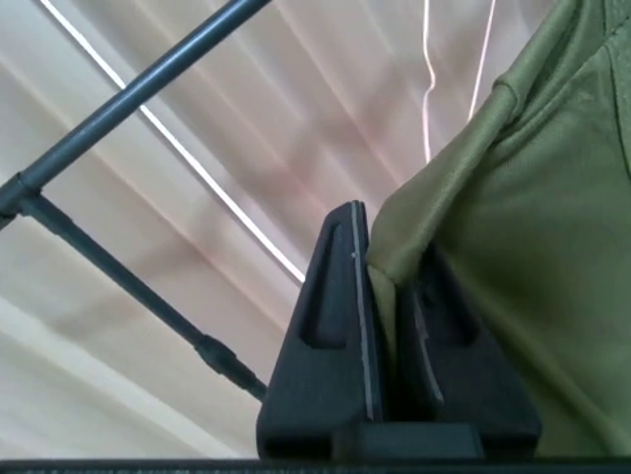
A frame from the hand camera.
camera range to pixel <260, 203> (mm):
827
line length pixel <97, 41> to pixel <260, 203> (mm):
365
depth to pixel <11, 448> (mm):
881
depth at pixel <262, 61> (mm):
720
pixel <489, 63> camera depth (mm):
768
